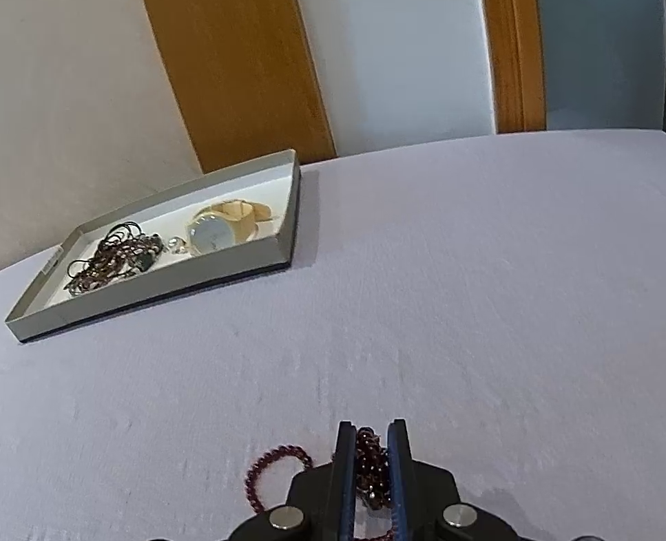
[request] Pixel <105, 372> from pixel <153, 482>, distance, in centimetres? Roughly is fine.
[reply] 11 cm
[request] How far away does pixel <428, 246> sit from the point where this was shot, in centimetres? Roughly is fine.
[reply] 28 cm
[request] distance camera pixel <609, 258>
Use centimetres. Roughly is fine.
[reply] 23 cm
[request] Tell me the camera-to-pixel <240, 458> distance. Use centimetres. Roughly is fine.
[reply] 18 cm
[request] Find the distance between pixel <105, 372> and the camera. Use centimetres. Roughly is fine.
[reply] 26 cm
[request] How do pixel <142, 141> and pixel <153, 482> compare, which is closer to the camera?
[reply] pixel <153, 482>
